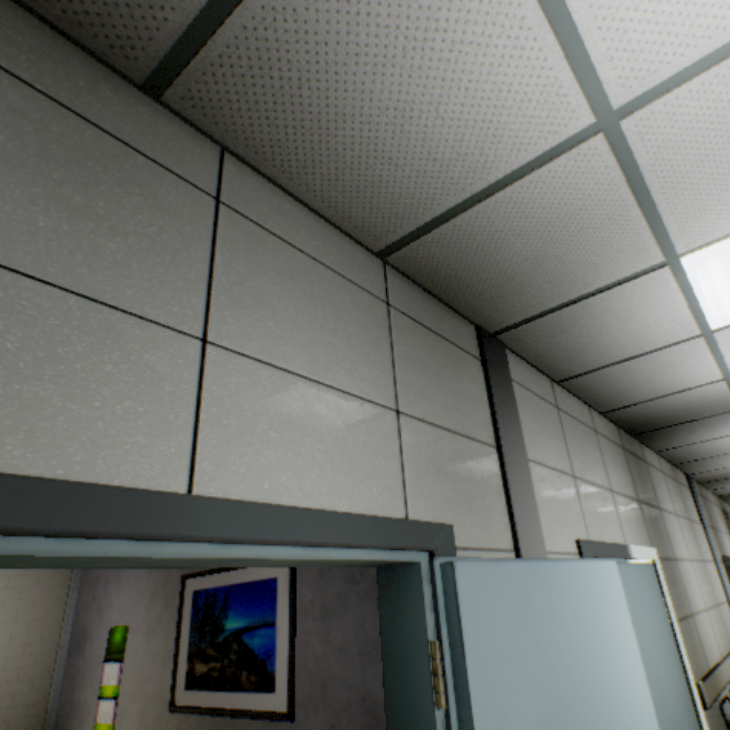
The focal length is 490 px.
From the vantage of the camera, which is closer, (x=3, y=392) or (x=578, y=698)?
(x=3, y=392)

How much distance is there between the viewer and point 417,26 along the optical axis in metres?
1.29

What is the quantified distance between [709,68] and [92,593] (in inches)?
231

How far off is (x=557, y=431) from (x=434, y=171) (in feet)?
6.99

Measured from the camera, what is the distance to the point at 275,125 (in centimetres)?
154

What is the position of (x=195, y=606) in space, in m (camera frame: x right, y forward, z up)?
(-1.23, 3.73, -1.79)

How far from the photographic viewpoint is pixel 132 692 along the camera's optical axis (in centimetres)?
395

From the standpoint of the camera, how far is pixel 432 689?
1.50 m

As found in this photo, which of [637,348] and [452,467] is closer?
[452,467]

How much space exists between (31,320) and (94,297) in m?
0.14

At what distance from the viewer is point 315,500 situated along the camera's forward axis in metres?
1.42

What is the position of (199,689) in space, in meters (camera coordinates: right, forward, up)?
(-1.12, 3.43, -2.21)

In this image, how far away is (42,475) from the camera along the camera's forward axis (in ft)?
3.11

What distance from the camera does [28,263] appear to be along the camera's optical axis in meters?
1.06

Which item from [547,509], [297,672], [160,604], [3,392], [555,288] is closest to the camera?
[3,392]

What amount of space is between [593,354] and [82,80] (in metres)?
2.91

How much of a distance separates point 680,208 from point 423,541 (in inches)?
65.8

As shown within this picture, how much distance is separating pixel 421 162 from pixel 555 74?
18.8 inches

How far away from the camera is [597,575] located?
91.6 inches

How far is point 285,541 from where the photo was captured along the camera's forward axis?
126 centimetres

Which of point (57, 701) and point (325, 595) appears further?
point (57, 701)

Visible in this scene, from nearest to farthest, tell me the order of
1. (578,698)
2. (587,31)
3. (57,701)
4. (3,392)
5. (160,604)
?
1. (3,392)
2. (587,31)
3. (578,698)
4. (160,604)
5. (57,701)

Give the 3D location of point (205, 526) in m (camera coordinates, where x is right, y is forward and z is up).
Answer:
(-0.35, 1.12, -0.36)
